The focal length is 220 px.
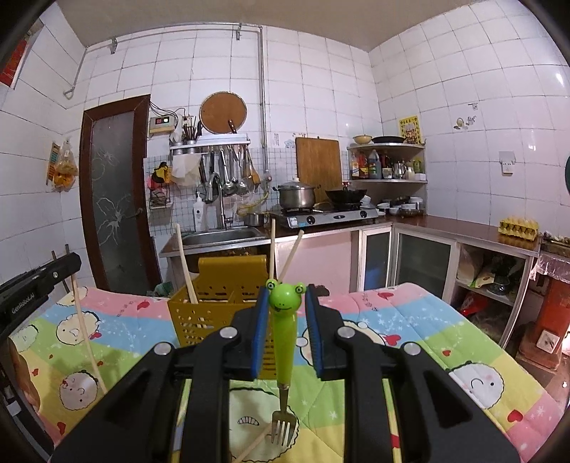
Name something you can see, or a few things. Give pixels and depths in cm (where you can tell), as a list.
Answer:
- holder [207, 317]: 24.9 cm
- green frog-handled fork [284, 349]

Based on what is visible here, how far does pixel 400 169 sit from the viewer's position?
1669mm

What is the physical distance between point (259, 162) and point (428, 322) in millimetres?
1581

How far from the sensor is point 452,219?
142.8 centimetres

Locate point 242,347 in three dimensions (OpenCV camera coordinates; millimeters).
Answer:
(-16, 42, 72)

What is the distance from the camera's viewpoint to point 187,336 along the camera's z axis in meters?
0.258

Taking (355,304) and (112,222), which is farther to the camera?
(112,222)

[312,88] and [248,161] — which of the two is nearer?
[248,161]

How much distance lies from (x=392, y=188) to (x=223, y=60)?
79.06 inches

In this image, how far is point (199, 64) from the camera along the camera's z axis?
130.9 centimetres

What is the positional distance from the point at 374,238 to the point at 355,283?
351mm

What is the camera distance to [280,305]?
109 millimetres

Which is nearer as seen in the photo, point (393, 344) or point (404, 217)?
point (393, 344)

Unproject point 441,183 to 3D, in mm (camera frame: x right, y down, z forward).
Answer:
(1363, -436, 1534)

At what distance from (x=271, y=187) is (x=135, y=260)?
124.3 centimetres

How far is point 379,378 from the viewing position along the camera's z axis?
0.050 metres

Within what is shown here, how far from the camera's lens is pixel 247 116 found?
155.1 cm

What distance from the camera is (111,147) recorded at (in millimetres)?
1206
